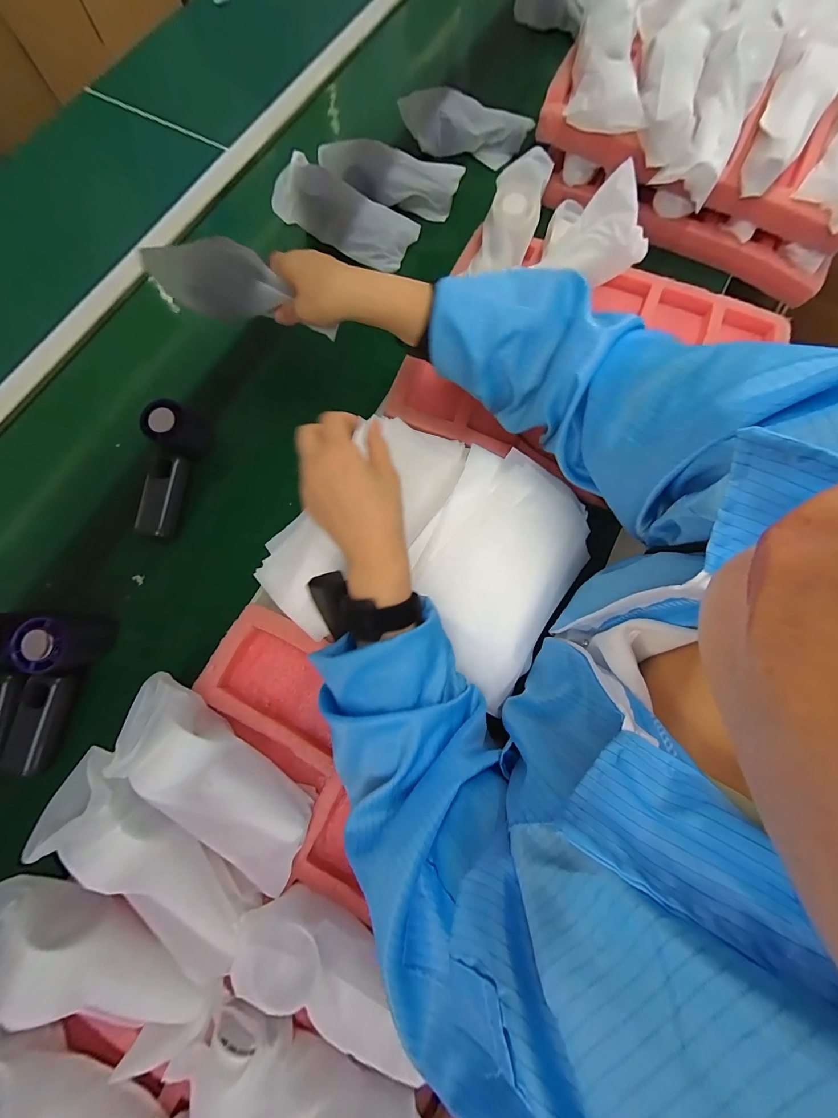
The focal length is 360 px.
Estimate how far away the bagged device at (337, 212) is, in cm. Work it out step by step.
Edges: (277, 178), (404, 256)
True size ≈ 21.1 cm
Size in the image = √((404 - 277)² + (256 - 178)²) = 149 px
Distance = focal length × true size / size in the image = 360 × 21.1 / 149 = 51.0 cm
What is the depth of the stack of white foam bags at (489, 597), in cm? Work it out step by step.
Edges: (567, 487), (456, 667)
True size ≈ 22.7 cm
Size in the image = √((567 - 456)² + (667 - 487)²) = 211 px
Distance = focal length × true size / size in the image = 360 × 22.7 / 211 = 38.7 cm
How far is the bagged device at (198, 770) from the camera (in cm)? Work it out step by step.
Edges: (127, 713), (299, 847)
True size ≈ 19.1 cm
Size in the image = √((299 - 127)² + (847 - 713)²) = 218 px
Distance = focal length × true size / size in the image = 360 × 19.1 / 218 = 31.5 cm
